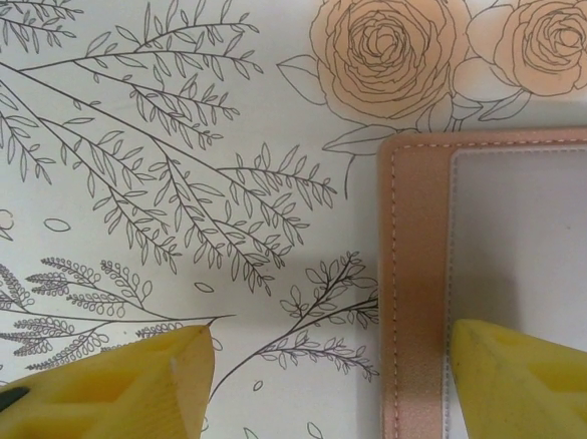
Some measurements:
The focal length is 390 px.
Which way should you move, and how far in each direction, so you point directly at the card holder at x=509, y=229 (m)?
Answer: Right: 0.046 m, up: 0.021 m.
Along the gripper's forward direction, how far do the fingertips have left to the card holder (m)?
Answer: Around 0.018 m.
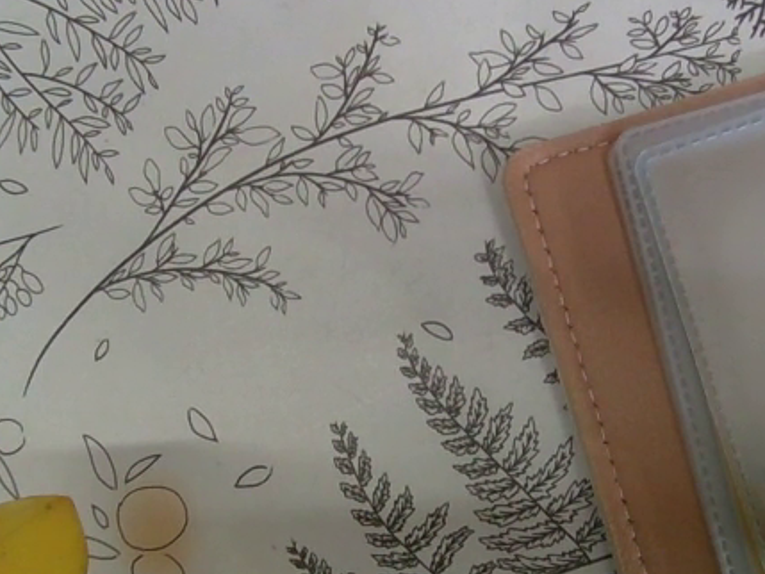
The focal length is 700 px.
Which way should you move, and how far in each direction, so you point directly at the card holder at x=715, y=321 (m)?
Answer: Right: 0.044 m, up: 0.019 m.
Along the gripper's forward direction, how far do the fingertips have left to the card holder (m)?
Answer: Around 0.022 m.
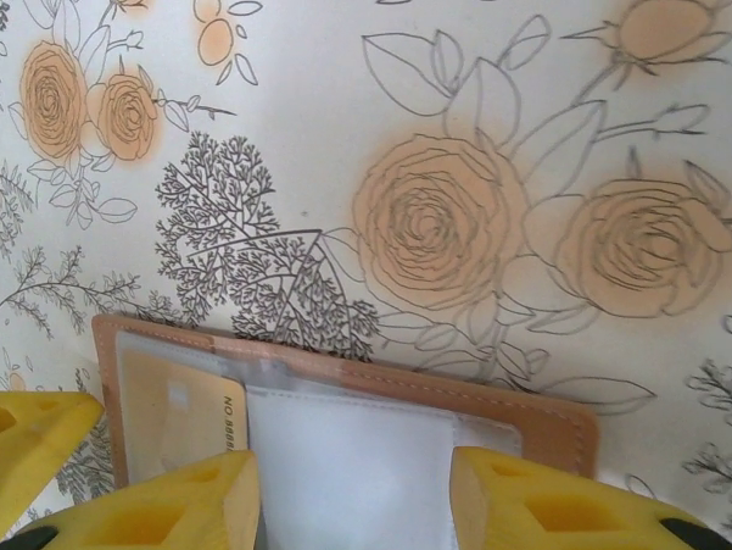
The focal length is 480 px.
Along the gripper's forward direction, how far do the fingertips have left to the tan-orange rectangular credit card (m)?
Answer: Around 0.047 m.
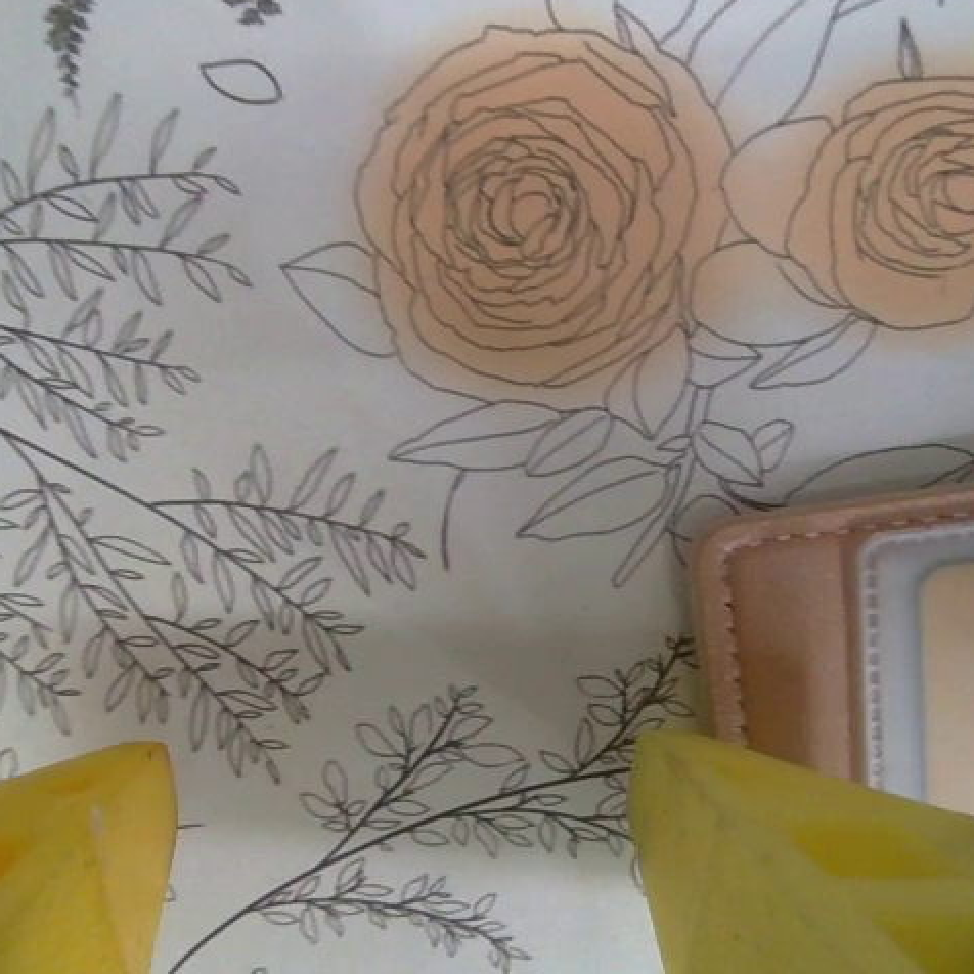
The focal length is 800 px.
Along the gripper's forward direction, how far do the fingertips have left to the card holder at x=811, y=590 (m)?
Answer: Around 0.006 m.
